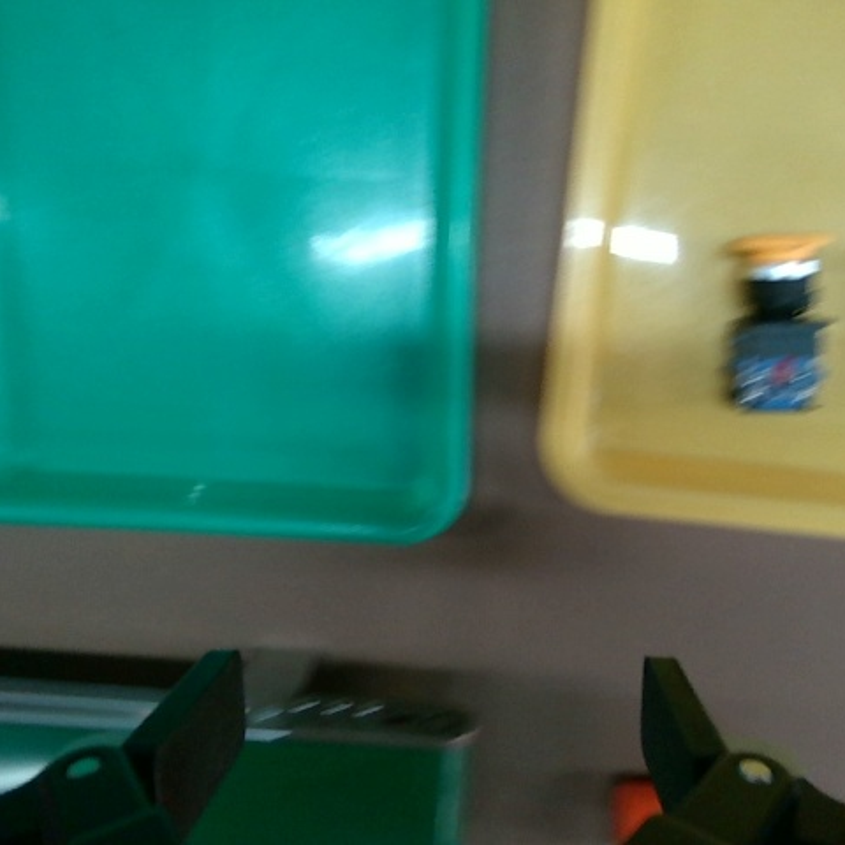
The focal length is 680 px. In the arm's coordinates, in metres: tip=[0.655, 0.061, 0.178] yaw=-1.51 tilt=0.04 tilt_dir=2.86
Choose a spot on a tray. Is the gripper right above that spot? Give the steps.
Tray: at (201, 206)
Going straight down, the gripper lands at: (473, 490)
Offset right in the image: about -0.125 m
Offset up in the image: about 0.138 m
Image right, in the arm's axes = (cos(yaw), sin(yaw)) = (cos(-1.51), sin(-1.51)) = (0.061, -0.998)
Image up, in the arm's axes = (-sin(yaw), cos(yaw)) = (0.998, 0.061)
Move = offset right * image right + offset up * image up = -0.125 * (0.061, -0.998) + 0.138 * (0.998, 0.061) = (0.130, 0.133) m
Goal = tip + move = (0.655, 0.061) + (0.130, 0.133) = (0.785, 0.194) m
Distance to move = sqrt(0.130^2 + 0.133^2) = 0.186 m
Lined up (within 0.02 m)? 0.186 >= 0.02, so no
